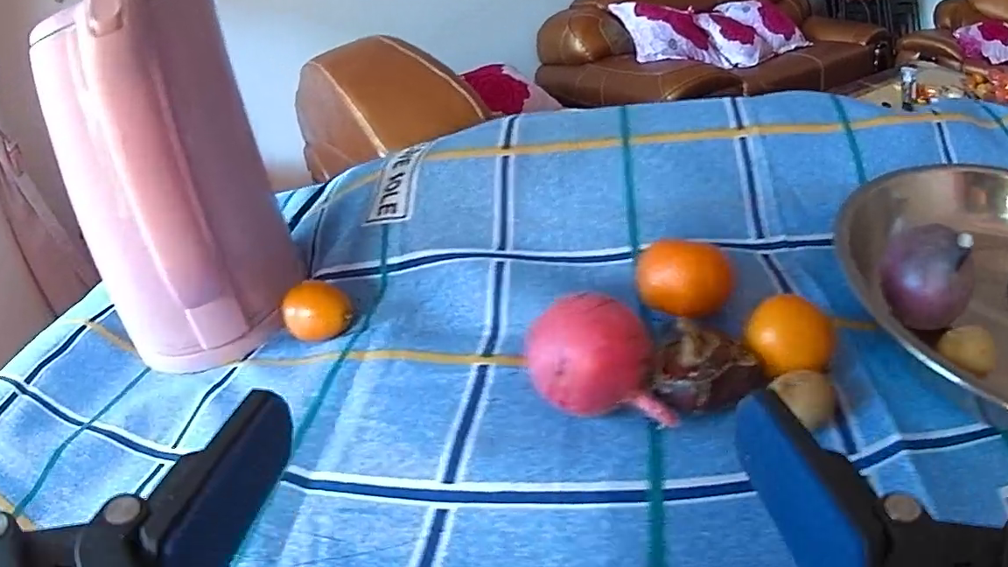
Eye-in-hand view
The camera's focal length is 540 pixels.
Hey, can you tell me if the red pomegranate is narrower than 0.03 m?

no

Answer right or left: where is the pink jug relative to the small brown fruit near (x=805, y=395) in the photo?

left

Along the camera's depth axis, is the smaller orange near (x=317, y=311) closer or farther than the red pomegranate?

farther

Across the image, toward the pink jug, which way does the red pomegranate need to go? Left or right?

left

